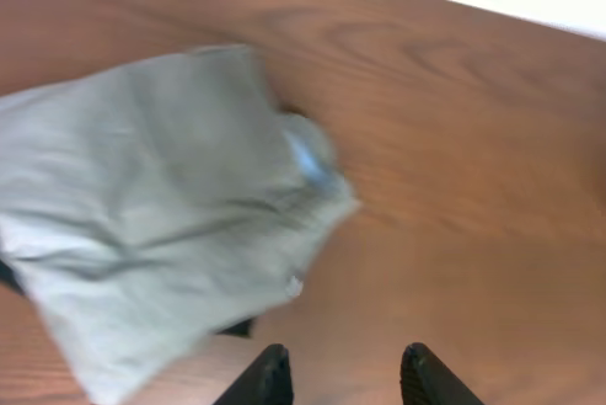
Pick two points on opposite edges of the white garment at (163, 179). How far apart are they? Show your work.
True size ≈ 24.3 cm
Endpoints: (14, 271), (275, 111)
Size in the image = √((275 - 14)² + (271 - 111)²) = 306 px
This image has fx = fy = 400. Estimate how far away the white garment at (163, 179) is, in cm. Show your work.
Depth = focal length · true size / size in the image = 400 · 24.3 / 306 = 31.8 cm
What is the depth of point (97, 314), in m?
0.27
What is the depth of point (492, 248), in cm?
52.4
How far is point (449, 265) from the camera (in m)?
0.50
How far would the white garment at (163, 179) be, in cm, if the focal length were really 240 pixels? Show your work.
Depth = focal length · true size / size in the image = 240 · 24.3 / 306 = 19.1 cm
